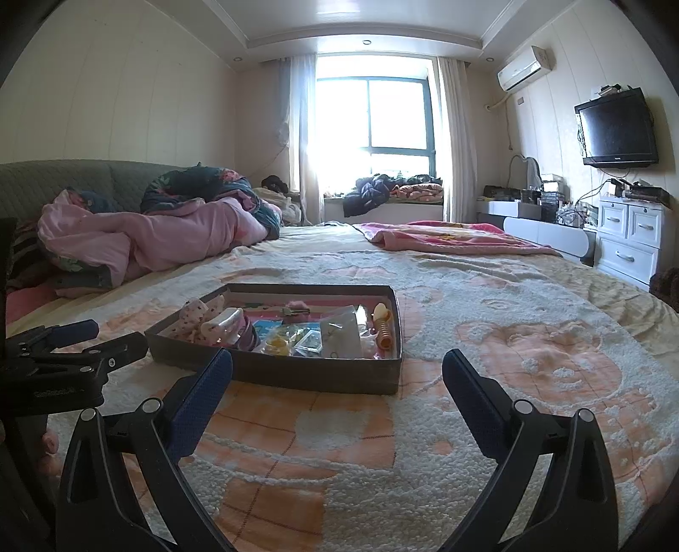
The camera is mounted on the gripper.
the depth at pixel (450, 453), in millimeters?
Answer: Maybe 137 mm.
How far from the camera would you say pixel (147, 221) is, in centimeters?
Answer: It's 68 cm away.
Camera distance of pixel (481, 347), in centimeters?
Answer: That's 28 cm.
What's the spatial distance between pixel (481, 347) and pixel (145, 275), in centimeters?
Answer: Approximately 90 cm.
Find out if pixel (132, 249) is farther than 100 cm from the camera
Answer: No
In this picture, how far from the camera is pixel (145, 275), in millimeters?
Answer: Approximately 678 mm.
